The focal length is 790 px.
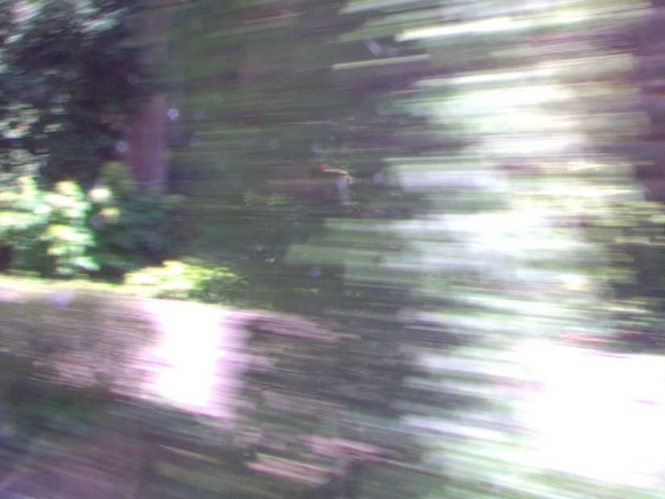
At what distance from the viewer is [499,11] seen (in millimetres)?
1692

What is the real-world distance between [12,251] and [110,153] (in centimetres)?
202

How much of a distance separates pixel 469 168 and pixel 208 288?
697 cm

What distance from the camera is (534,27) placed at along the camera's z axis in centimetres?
179

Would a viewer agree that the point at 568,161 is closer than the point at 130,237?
Yes

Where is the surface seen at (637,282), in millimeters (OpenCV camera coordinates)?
(2461, 272, 6149)

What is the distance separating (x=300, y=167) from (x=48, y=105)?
10085mm

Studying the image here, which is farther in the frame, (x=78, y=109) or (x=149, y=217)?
(x=149, y=217)

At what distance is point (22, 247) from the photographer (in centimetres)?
1095

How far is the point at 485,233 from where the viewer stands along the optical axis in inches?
74.2

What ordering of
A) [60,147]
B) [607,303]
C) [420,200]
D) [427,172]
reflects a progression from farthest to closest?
[60,147] > [607,303] > [420,200] > [427,172]

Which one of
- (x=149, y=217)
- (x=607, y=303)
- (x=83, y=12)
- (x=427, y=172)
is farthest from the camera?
(x=149, y=217)

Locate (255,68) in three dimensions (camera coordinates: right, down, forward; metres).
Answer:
(-0.21, -0.50, 2.30)

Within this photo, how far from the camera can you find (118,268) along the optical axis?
10.9m

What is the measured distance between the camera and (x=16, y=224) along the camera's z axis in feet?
35.6

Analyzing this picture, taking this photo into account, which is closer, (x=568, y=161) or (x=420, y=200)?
(x=420, y=200)

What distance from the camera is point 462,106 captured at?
203cm

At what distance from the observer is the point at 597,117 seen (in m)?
2.09

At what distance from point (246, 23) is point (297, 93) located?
327 mm

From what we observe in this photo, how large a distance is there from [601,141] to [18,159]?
10864mm

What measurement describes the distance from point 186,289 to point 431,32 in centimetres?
711

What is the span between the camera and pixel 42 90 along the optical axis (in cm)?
1115

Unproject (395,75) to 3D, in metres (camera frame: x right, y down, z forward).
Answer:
(0.15, -0.40, 1.87)
